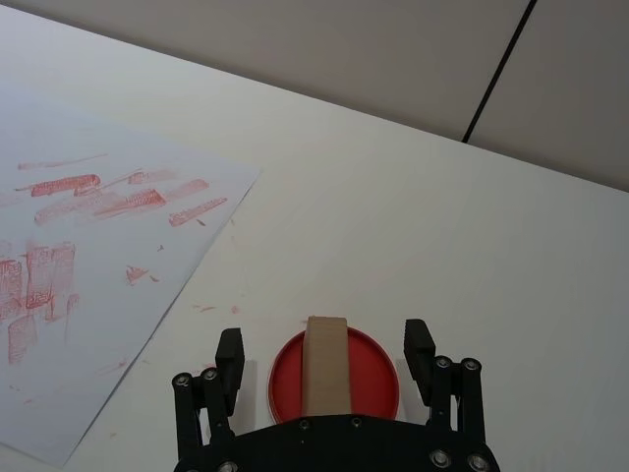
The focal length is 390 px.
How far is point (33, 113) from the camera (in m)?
0.300
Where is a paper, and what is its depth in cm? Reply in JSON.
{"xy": [114, 210], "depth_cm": 25.5}
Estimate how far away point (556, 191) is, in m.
0.291
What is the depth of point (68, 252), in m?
0.235
